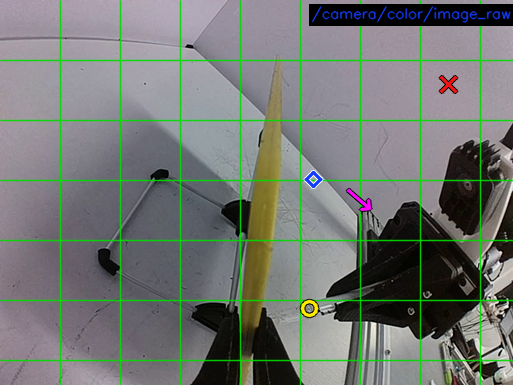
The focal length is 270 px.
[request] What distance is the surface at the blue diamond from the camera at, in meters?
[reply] 0.689
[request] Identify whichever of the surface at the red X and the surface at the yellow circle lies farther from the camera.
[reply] surface at the red X
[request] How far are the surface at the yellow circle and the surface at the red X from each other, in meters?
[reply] 0.750
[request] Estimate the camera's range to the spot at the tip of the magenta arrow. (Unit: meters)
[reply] 0.762
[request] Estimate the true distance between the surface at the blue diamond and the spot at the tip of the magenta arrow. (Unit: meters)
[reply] 0.224
